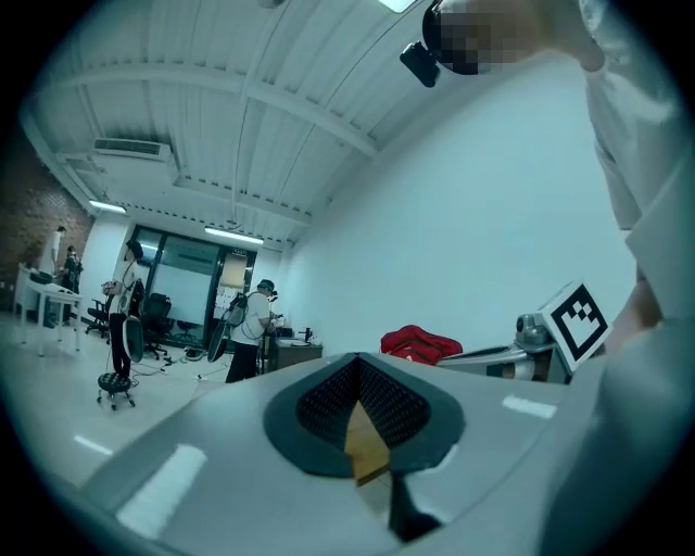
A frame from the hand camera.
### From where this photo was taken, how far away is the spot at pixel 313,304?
211 cm

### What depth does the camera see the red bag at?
67 cm

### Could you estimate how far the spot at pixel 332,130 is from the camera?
124 cm

